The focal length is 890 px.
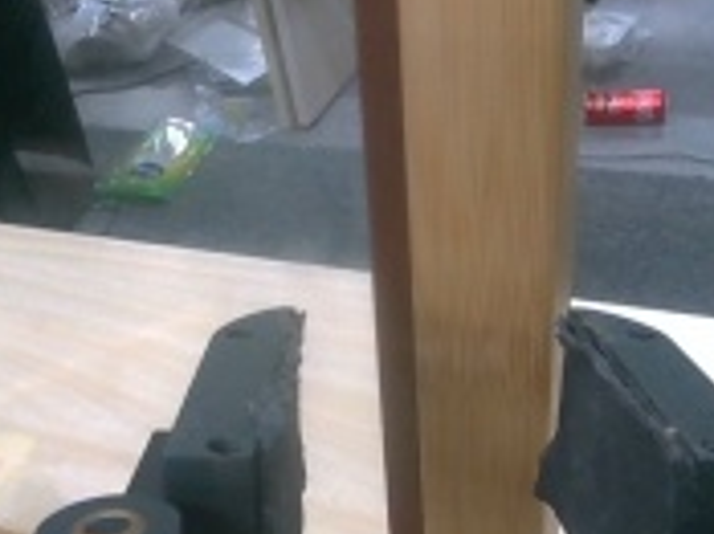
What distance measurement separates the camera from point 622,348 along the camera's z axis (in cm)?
9.2

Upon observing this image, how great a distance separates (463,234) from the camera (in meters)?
0.093

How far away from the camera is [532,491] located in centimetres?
10.8

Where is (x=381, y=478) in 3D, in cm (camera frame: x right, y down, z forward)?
(0.3, 3.0, 12.5)

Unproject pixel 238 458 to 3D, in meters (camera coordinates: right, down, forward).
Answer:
(-0.010, 0.016, 0.072)

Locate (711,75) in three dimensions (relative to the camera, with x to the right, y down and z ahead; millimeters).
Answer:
(689, -371, 1750)

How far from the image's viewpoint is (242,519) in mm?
72

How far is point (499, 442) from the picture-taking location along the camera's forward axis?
0.348ft

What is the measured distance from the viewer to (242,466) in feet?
0.236

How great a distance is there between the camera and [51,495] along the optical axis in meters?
0.186

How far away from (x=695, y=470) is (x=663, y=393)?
12mm

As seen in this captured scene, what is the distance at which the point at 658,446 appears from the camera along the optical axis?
0.075 meters

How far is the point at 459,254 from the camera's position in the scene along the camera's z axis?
0.310 feet
